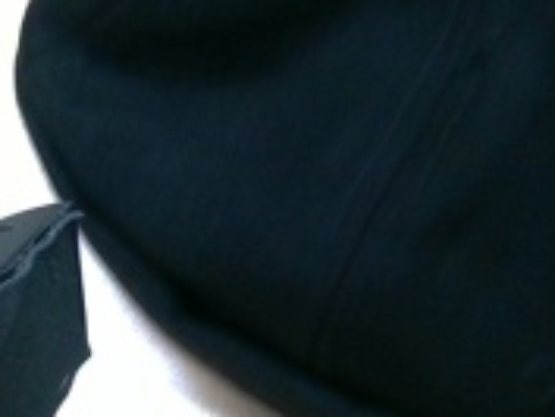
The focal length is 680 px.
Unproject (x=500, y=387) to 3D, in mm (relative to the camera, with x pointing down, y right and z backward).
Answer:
(33, 41, -124)

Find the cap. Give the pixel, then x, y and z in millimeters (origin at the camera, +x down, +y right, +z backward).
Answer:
[456, 98], at (-16, 27, -100)

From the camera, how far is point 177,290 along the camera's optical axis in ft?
0.46

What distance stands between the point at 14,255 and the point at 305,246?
2.35 inches

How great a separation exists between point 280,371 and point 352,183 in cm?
4.2

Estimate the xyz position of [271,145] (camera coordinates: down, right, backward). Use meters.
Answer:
(-0.011, -0.001, -0.116)

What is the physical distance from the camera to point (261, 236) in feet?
0.39

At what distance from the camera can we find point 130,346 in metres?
0.16

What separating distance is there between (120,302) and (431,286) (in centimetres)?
7.7

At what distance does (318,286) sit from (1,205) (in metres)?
0.10

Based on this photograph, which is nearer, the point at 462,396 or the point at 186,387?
the point at 462,396

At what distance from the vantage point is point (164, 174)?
12.8 cm

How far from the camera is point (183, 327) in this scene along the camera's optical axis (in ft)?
0.47

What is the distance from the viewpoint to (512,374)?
121 mm

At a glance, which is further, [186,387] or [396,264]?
[186,387]

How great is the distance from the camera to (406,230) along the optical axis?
0.12 meters

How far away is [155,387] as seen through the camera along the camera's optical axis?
0.513ft
